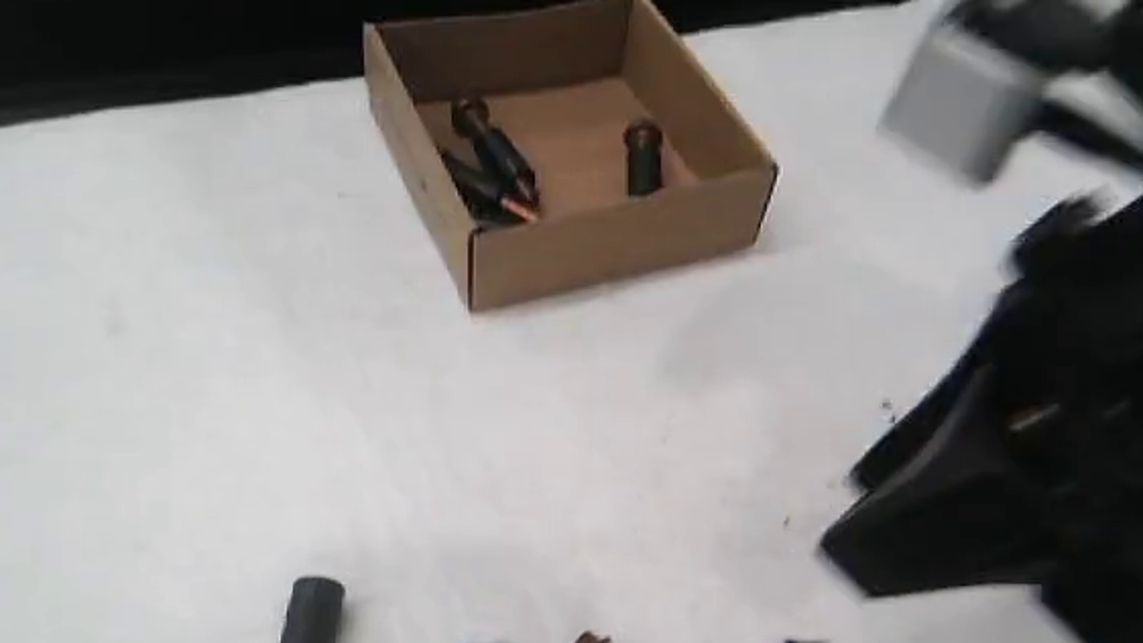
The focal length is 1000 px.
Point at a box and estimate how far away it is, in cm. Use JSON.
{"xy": [568, 72], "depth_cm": 54.9}
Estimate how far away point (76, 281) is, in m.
0.429
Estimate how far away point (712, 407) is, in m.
0.435
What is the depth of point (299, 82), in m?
0.543
